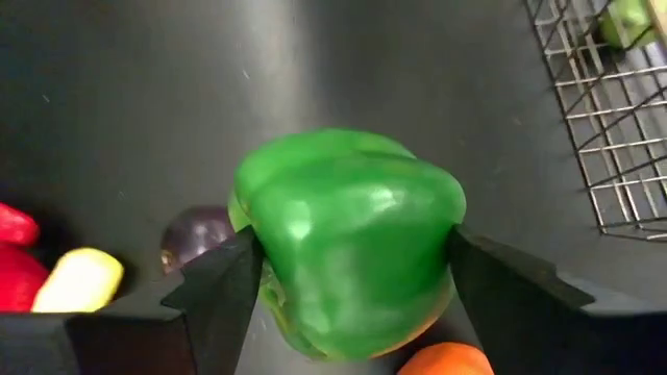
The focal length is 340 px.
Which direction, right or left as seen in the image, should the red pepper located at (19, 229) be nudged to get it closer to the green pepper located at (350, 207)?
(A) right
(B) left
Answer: (A) right
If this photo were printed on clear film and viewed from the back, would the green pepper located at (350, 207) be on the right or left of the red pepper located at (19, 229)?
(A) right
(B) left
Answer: (B) left
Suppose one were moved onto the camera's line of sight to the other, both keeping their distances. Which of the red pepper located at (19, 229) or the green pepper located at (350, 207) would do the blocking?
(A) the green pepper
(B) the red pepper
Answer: (A) the green pepper
